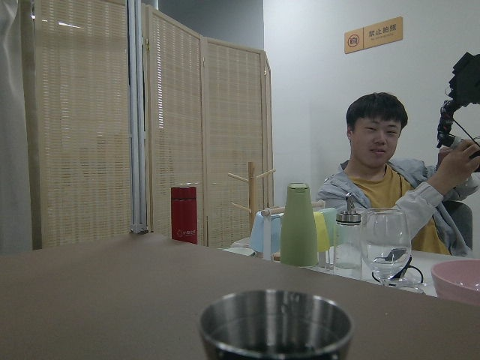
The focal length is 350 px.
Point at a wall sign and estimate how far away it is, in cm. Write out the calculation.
Location: (387, 31)
Endpoints: (344, 43), (402, 27)
Size in pixels = √((402 - 344)² + (43 - 27)²) = 60 px
Actual size ≈ 38.5 cm
Distance = focal length · actual size / size in pixels = 350 · 38.5 / 60 = 224.6 cm
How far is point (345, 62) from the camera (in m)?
2.490
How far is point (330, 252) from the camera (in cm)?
84.6
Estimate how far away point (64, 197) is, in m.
1.282
